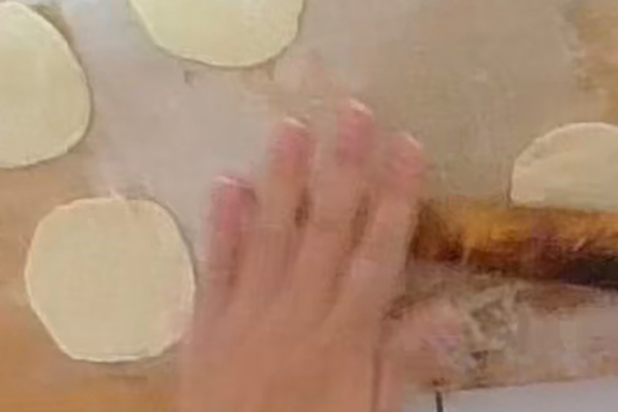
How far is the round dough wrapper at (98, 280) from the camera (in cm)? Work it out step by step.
Opposite edges: (23, 280), (195, 280)
Real span ≈ 7.1 cm
Span in the image = 195 - 23 = 172 px
Focal length ≈ 1080 px
Distance from the camera = focal length * real span / span in the image = 1080 * 7.1 / 172 = 44.6 cm
